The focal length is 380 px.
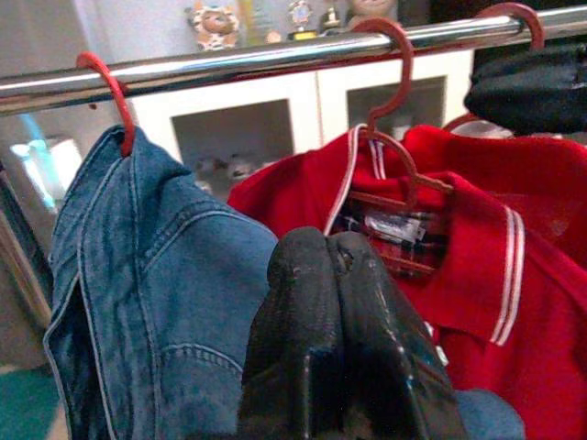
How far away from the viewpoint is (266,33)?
1.031 metres

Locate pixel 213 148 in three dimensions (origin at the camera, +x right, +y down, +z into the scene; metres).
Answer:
(-0.185, -0.159, 0.820)

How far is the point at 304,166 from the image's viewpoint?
31.4 centimetres

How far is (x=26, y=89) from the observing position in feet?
0.721

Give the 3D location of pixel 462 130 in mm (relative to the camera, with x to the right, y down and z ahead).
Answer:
(169, -92, 379)

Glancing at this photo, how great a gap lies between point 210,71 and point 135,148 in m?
0.071

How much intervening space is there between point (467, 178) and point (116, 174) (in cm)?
27.0

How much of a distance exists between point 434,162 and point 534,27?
0.120 m

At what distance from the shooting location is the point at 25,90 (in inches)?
8.65

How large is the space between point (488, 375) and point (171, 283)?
22.1 cm

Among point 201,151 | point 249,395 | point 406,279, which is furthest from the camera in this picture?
point 201,151

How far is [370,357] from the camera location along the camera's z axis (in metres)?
0.059

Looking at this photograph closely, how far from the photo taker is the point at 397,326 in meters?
0.061

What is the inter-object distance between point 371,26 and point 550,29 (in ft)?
0.472

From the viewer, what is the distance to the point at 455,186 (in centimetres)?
26.7

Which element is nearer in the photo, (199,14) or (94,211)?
(94,211)

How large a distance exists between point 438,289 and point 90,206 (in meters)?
0.239

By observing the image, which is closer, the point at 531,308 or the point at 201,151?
the point at 531,308

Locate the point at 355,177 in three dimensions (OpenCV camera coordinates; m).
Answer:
(0.047, -0.035, 0.302)

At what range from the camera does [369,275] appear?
7.1cm

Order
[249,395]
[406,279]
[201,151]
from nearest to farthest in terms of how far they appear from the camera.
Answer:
[249,395], [406,279], [201,151]

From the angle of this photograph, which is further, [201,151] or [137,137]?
[201,151]

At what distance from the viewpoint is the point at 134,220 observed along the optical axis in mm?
212
